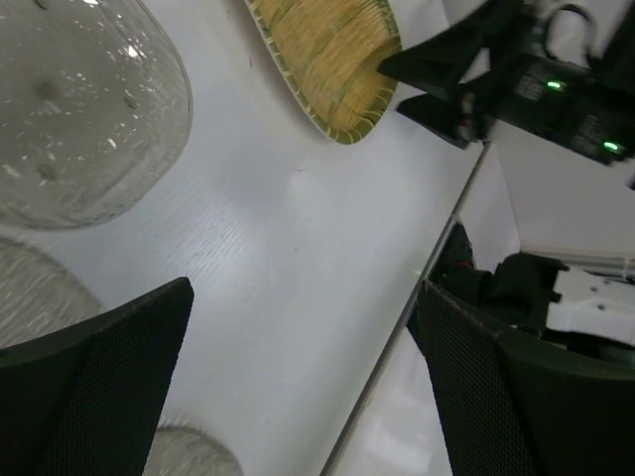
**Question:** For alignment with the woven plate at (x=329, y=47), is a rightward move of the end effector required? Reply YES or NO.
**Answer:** YES

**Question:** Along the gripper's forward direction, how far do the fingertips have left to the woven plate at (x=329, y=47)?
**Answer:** 28.7 centimeters

